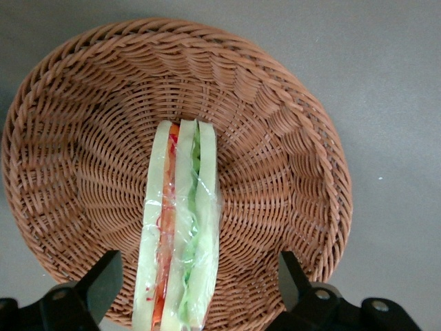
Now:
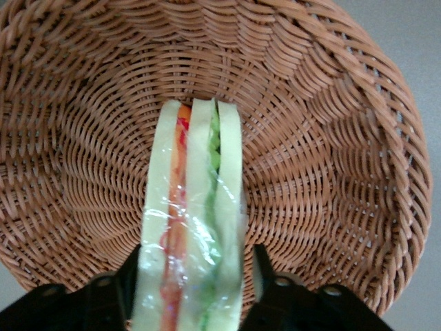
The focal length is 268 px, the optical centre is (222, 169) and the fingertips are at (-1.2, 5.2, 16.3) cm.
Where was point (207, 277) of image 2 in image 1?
[189, 246]
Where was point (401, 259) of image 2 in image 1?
[334, 236]
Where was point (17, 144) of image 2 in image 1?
[45, 154]
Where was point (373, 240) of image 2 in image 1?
[318, 223]
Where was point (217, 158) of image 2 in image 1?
[197, 163]
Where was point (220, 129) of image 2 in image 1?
[200, 142]
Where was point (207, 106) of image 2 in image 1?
[190, 125]
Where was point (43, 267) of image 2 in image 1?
[61, 254]
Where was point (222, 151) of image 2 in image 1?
[201, 158]
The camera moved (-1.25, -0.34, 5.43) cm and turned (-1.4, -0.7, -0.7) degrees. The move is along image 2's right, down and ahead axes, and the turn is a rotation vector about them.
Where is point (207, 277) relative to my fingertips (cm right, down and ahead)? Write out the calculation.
Same point in image 1: (189, 246)
Lens distortion: small
Corrected for the turn = (189, 246) rotated by (1.4, 0.7, 0.7) degrees = (192, 238)
Parallax in y = 238 - 277 = -39 px
Pixels from centre = 238 - 169 = 69 px
Depth = (focal length × move down - pixels from centre × move ahead) / parallax = (268 × (-0.34) - 69 × 5.43) / (-39) = (-91.12 - 374.67) / (-39) = -465.79 / (-39) = 11.9 cm
Right of the camera = (x - centre x) × depth / focal length = (207 - 222) × 11.9 / 268 = -0.7 cm
Down from the camera = (y - centre y) × depth / focal length = (277 - 169) × 11.9 / 268 = 4.8 cm
Offset = (right, down, depth) - fingertips = (-0.7, 4.8, 11.9) - (-1.2, 5.2, 16.3) = (0.5, -0.4, -4.4) cm
If I closed now, would that point be between the fingertips? maybe
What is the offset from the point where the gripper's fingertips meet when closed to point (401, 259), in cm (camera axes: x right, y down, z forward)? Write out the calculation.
Same point in image 1: (334, 236)
Lens distortion: small
Corrected for the turn = (334, 236) rotated by (1.4, 0.7, 0.7) degrees = (336, 231)
Parallax in x = 336 - 401 = -65 px
Pixels from centre = 336 - 222 = 114 px
Depth = (focal length × move right - pixels from centre × move ahead) / parallax = (268 × (-1.25) - 114 × 5.43) / (-65) = (-335 - 619.02) / (-65) = -954.02 / (-65) = 14.7 cm
Right of the camera = (x - centre x) × depth / focal length = (401 - 222) × 14.7 / 268 = 9.8 cm
Down from the camera = (y - centre y) × depth / focal length = (259 - 169) × 14.7 / 268 = 4.9 cm
Offset = (right, down, depth) - fingertips = (9.8, 4.9, 14.7) - (-1.2, 5.2, 16.3) = (11.0, -0.3, -1.6) cm
If I closed now, would that point be between the fingertips? no
